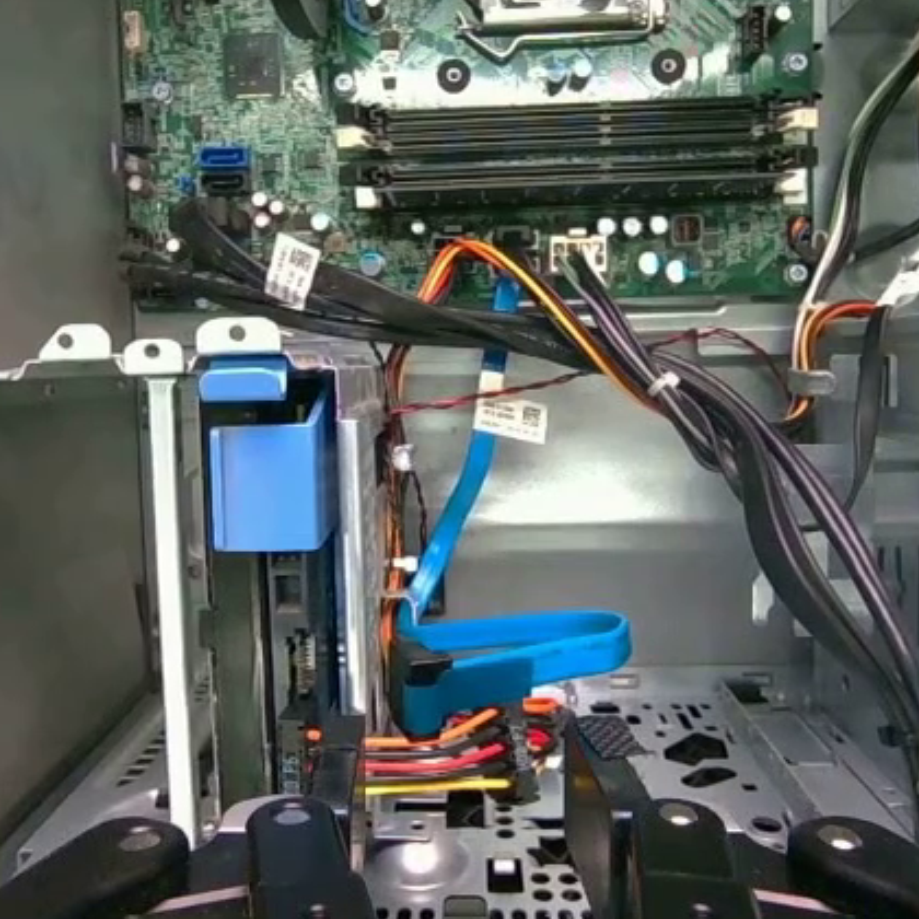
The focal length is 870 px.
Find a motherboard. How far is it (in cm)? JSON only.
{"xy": [386, 71], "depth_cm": 31.0}
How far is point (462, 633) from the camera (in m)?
0.22
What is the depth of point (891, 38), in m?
0.31
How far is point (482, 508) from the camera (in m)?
0.34
